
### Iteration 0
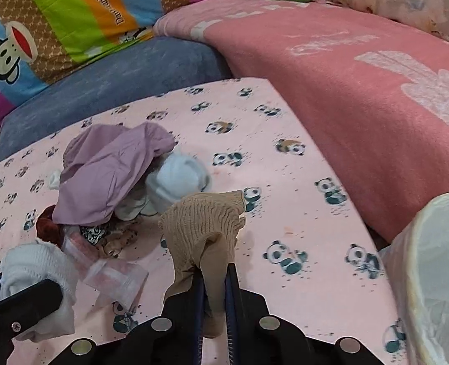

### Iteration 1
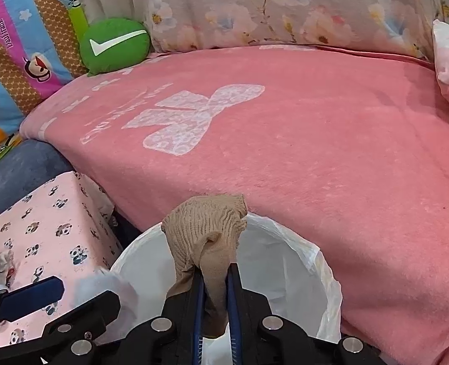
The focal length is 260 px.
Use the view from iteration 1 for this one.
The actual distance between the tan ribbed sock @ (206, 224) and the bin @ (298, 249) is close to 0.165 m.
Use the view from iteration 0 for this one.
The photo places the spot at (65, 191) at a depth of 0.191 m.
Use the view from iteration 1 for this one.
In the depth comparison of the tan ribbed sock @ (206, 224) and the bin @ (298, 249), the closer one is the tan ribbed sock.
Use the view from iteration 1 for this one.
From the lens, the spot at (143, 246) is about 0.302 m away.
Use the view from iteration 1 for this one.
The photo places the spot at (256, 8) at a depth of 0.732 m.
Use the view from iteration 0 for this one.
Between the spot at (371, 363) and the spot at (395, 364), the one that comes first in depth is the spot at (371, 363).
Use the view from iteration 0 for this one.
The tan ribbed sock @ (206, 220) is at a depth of 0.139 m.
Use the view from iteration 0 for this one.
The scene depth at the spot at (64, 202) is 0.189 m.
